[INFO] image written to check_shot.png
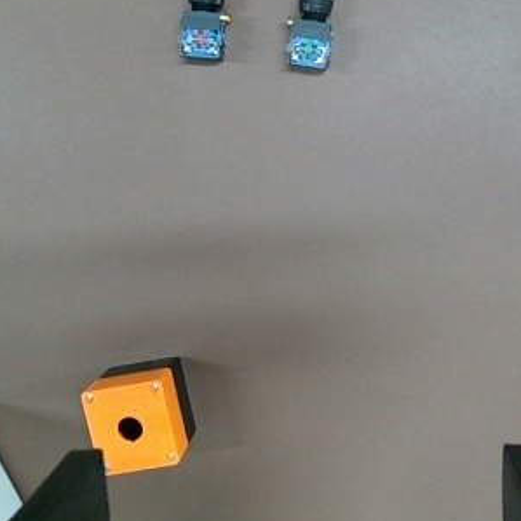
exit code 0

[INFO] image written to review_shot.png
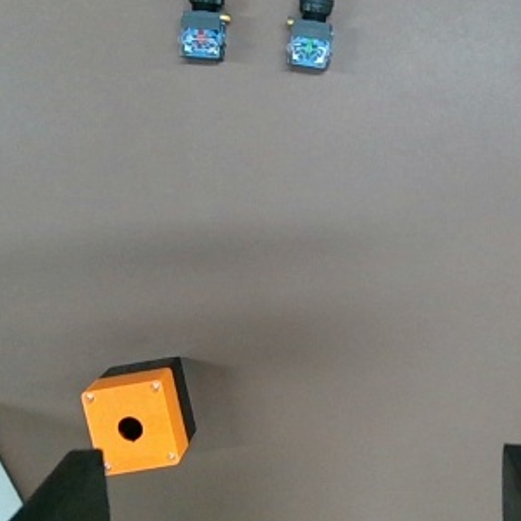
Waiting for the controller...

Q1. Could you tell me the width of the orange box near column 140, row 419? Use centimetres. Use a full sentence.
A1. From the image, the width of the orange box near column 140, row 419 is estimated at 8.8 cm.

